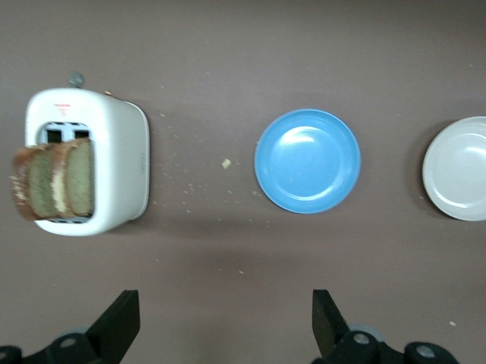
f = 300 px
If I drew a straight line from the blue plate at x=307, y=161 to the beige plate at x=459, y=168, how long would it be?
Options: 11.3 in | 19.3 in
11.3 in
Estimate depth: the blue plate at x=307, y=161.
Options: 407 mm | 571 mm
571 mm
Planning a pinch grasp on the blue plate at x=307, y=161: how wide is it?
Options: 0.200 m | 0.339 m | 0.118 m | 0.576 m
0.200 m
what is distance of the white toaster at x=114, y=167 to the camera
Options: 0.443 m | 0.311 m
0.443 m
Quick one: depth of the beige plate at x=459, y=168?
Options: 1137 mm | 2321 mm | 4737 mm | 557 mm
557 mm
